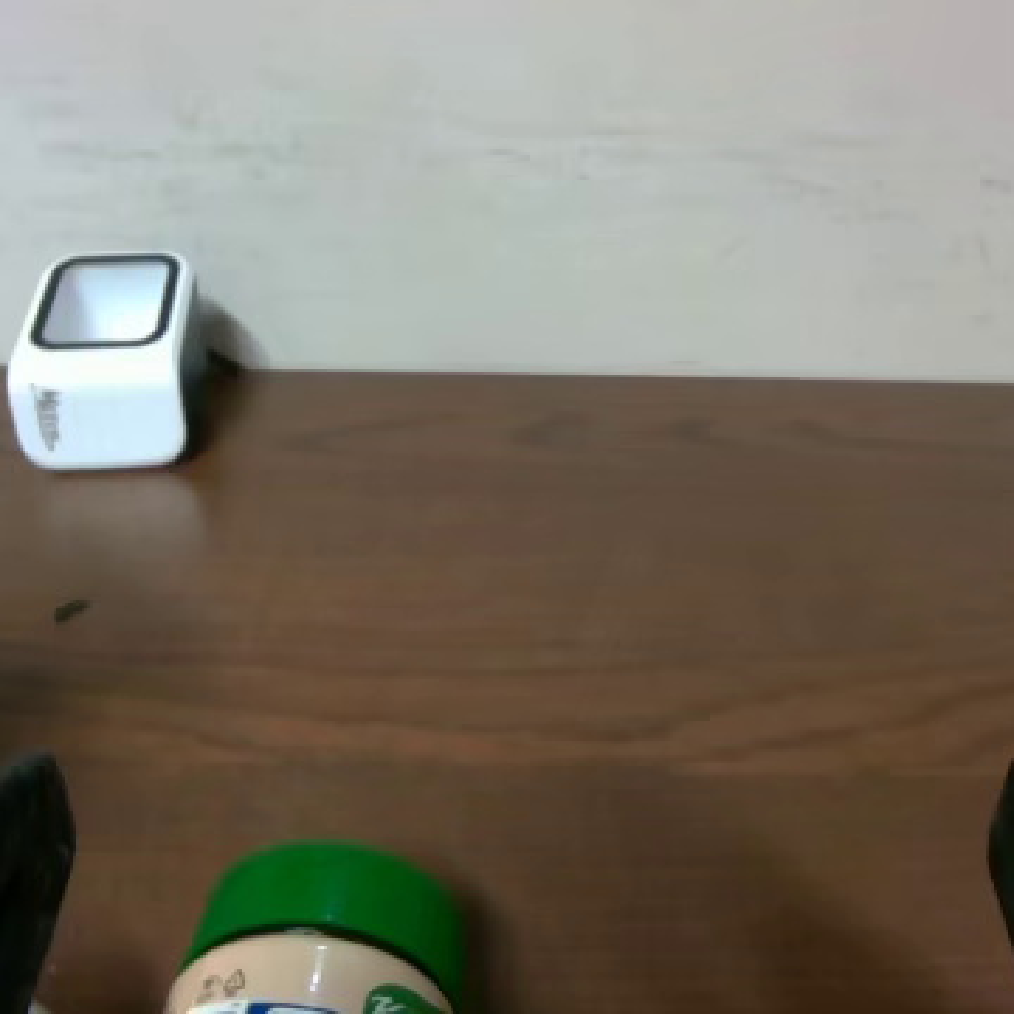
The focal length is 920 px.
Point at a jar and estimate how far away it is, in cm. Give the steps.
Position in the image: (325, 939)
Opposite edges: (198, 928), (460, 928)
Apparent size = 460 - 198 = 262 px
Physical size ≈ 6.0 cm
Depth = focal length * physical size / apparent size = 920 * 6.0 / 262 = 21.1 cm
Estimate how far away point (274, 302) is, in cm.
59.8
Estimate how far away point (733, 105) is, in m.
0.530
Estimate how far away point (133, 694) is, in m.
0.351
